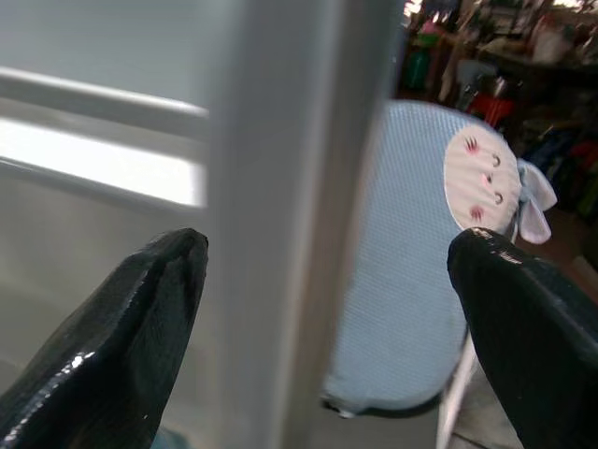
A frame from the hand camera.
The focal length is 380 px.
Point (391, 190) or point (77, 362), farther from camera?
Point (391, 190), it's more distant.
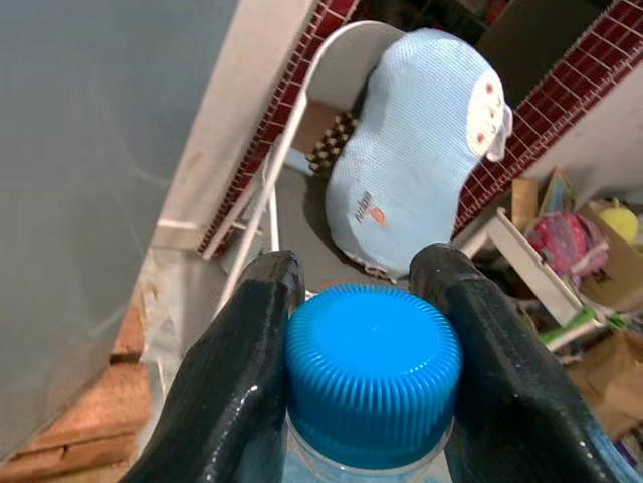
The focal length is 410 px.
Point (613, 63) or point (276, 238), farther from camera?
Point (613, 63), it's more distant.
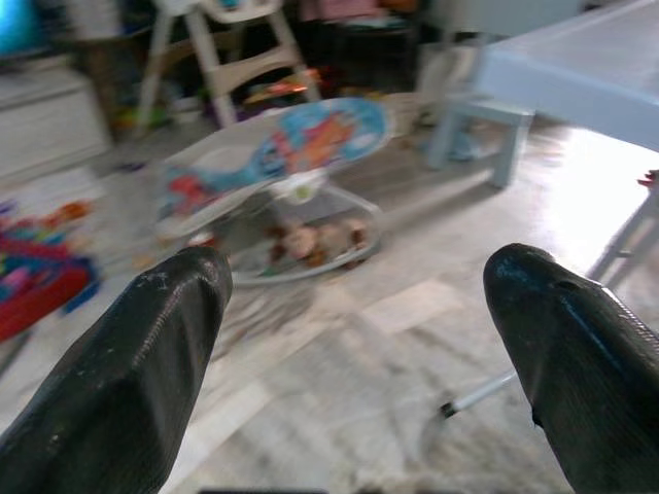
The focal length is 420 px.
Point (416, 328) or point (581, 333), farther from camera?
Point (416, 328), it's more distant.
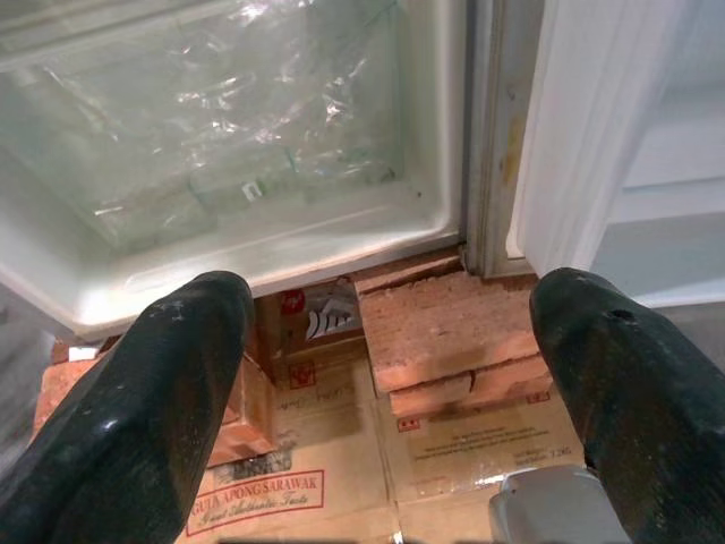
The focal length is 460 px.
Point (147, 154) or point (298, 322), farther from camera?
Point (298, 322), it's more distant.
